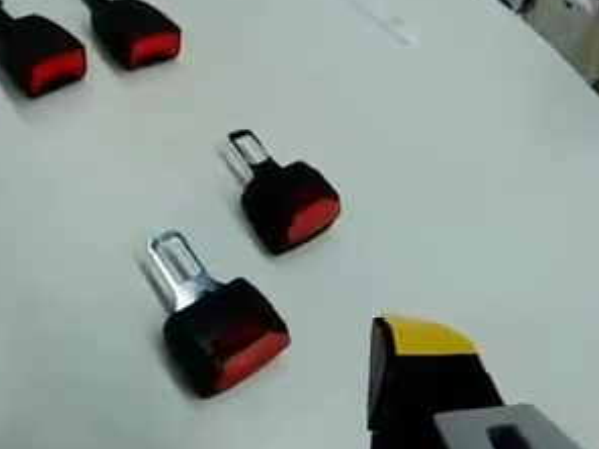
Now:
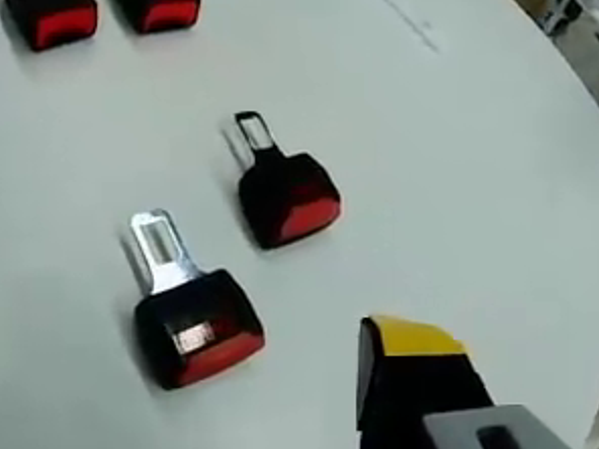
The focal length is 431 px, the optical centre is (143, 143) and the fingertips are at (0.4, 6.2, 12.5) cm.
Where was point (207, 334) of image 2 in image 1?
[236, 340]
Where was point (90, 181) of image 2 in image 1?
[101, 213]
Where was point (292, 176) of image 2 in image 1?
[290, 184]
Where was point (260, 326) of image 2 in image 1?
[283, 325]
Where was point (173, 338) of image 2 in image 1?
[205, 348]
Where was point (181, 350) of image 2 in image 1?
[215, 358]
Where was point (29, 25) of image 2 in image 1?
[22, 73]
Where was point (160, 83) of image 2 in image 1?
[153, 114]
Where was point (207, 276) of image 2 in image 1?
[226, 286]
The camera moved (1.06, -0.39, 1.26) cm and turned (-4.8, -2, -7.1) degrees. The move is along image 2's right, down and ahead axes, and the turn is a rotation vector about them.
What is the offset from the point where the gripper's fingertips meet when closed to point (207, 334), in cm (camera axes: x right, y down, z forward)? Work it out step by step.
Match in image 1: (236, 340)
Lens distortion: too large to triangulate
Depth: about 17.9 cm
Right of the camera: about 2.9 cm
Down from the camera: about 8.6 cm
Offset = (right, down, depth) - fingertips = (2.9, 8.6, 17.9) - (0.4, 6.2, 12.5) = (2.5, 2.4, 5.4) cm
Is that point where the fingertips would close? no
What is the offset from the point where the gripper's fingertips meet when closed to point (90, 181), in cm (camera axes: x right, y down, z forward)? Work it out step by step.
Match in image 1: (101, 213)
Lens distortion: small
Without the rotation = (101, 213) rotated by (4.8, 2, 7.1) degrees = (110, 172)
Disparity in x = 110 - 90 = 20 px
Pixels from centre = 110 - 143 = -33 px
Depth = (focal length * move right - pixels from centre * move ahead) / disparity = (431 * 1.06 - (-33) * 1.26) / 20 = (456.86 - (-41.58)) / 20 = 498.44 / 20 = 24.9 cm
Right of the camera = (x - centre x) * depth / focal length = (90 - 143) * 24.9 / 431 = -3.1 cm
Down from the camera = (y - centre y) * depth / focal length = (181 - 143) * 24.9 / 431 = 2.2 cm
Offset = (right, down, depth) - fingertips = (-3.1, 2.2, 24.9) - (0.4, 6.2, 12.5) = (-3.5, -4.0, 12.4) cm
Is that point where the fingertips would close? no
